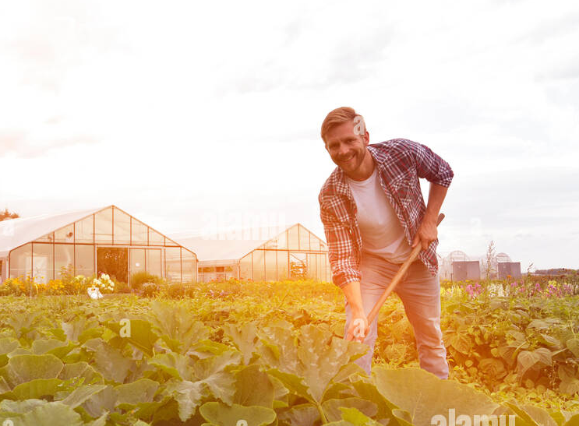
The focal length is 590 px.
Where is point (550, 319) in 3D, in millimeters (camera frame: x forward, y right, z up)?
(6251, 2663, -1106)

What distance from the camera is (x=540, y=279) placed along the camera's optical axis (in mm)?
9965

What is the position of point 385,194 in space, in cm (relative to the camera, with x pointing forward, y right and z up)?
(442, 69, 13)

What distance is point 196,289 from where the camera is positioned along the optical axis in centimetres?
1560

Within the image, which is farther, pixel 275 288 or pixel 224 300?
pixel 275 288

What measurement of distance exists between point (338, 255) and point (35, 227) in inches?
860

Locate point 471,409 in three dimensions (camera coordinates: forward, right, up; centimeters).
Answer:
(90, 27, -30)

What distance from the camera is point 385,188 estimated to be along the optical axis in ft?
14.4

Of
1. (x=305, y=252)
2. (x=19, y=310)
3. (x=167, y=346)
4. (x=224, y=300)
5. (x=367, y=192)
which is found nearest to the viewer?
(x=167, y=346)

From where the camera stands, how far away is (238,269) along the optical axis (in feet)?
85.6

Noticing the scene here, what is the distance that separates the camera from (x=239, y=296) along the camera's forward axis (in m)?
11.1

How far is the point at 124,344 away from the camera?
1244mm

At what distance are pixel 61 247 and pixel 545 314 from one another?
19.4 meters

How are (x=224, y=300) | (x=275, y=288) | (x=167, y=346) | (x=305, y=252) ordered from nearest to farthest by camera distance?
(x=167, y=346), (x=224, y=300), (x=275, y=288), (x=305, y=252)

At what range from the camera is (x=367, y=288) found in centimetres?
457

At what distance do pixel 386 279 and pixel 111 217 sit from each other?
2035 cm

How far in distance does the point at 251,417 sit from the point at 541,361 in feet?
19.0

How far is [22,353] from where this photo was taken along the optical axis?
4.12 feet

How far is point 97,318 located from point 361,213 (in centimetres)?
245

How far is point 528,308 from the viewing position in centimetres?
687

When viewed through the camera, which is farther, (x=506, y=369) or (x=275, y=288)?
(x=275, y=288)

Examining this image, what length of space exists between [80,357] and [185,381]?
0.55m
